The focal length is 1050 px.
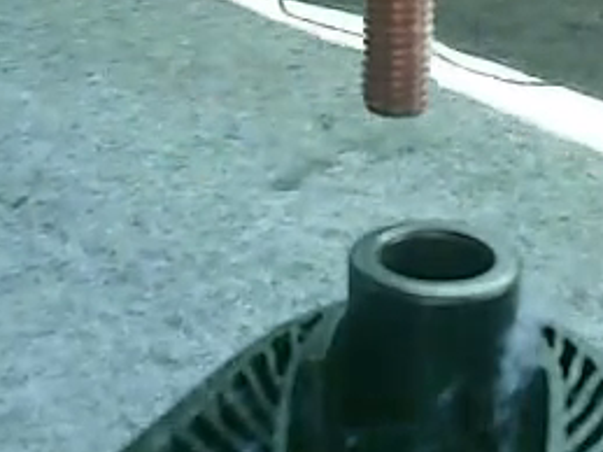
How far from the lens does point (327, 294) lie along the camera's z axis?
1.115 feet

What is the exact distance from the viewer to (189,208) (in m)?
0.386

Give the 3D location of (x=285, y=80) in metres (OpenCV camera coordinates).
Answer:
(-0.007, -0.063, 0.461)

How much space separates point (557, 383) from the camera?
10.8cm

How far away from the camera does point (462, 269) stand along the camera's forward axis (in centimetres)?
11.5

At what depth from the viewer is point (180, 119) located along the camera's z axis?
0.439m

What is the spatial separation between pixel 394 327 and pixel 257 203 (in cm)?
27.9

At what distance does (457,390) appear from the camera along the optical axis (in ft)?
0.355

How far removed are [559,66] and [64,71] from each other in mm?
218

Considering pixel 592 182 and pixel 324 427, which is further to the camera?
pixel 592 182

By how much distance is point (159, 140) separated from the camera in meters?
0.425

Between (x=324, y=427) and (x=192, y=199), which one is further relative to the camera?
(x=192, y=199)

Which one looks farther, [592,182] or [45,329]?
[592,182]

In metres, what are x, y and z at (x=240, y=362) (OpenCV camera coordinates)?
(-0.006, 0.014, 0.115)

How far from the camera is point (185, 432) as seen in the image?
10.2cm

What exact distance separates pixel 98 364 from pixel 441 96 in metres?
0.189

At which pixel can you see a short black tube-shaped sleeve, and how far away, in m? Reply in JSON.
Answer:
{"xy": [422, 366], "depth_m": 0.107}

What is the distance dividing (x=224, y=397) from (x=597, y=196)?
0.954ft
